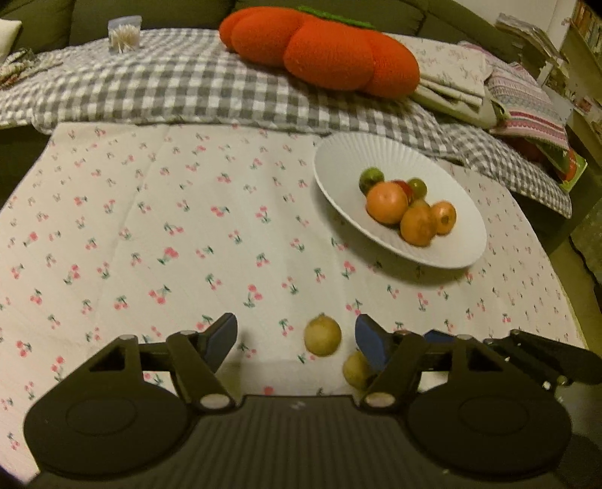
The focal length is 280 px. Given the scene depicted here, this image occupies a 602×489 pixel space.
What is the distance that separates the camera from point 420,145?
0.398m

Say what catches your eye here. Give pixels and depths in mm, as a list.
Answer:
- big orange pumpkin-shaped cushion (320, 49): 298 mm
- grey checked blanket (169, 87): 302 mm
- white ribbed plate (338, 161): 296 mm

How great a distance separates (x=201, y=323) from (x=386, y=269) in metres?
0.167

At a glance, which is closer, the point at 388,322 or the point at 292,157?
the point at 388,322

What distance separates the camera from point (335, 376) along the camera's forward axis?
179 millimetres

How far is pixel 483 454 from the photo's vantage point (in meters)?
0.036

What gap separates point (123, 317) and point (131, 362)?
0.122m

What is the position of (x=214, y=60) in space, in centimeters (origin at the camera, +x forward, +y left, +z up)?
(34.1, 12.8, 29.6)

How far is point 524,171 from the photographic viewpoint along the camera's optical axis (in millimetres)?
490

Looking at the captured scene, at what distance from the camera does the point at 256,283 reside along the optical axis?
0.212 m

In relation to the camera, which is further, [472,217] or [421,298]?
[472,217]

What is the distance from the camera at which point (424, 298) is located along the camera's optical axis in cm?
24.0

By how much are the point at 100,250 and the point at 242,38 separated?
1.118 ft

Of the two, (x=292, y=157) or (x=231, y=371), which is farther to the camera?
(x=292, y=157)

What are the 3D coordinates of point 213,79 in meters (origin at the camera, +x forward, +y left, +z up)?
(0.320, 0.117, 0.239)

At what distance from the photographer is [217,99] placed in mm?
321

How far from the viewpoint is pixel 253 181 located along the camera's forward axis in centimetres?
27.6

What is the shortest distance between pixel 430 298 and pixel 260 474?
9.52 inches
